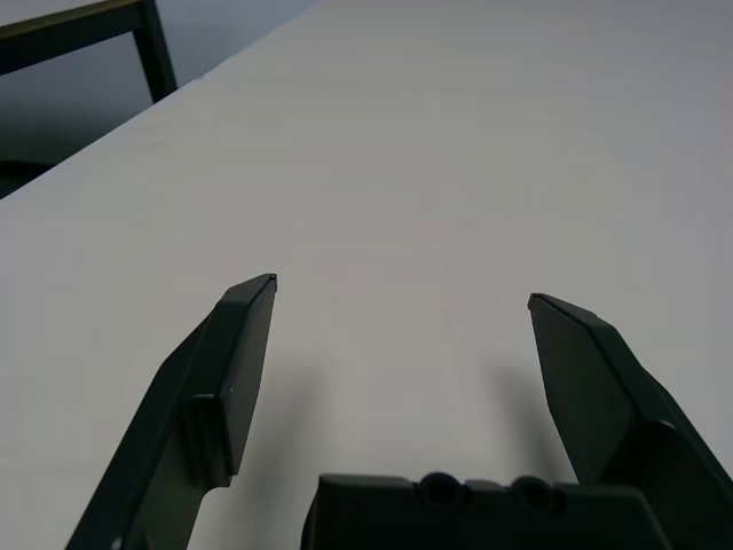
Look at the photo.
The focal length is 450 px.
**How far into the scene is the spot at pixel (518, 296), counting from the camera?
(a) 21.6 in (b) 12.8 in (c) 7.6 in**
(c) 7.6 in

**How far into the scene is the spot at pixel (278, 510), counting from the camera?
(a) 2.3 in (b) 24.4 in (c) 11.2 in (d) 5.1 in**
(d) 5.1 in

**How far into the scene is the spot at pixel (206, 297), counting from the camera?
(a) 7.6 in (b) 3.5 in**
(a) 7.6 in

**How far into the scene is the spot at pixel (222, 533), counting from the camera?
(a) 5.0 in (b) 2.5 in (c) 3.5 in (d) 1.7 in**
(a) 5.0 in

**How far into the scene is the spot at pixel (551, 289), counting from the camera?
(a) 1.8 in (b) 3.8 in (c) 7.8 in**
(c) 7.8 in

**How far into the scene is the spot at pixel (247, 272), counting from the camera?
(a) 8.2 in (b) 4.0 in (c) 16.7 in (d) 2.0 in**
(a) 8.2 in

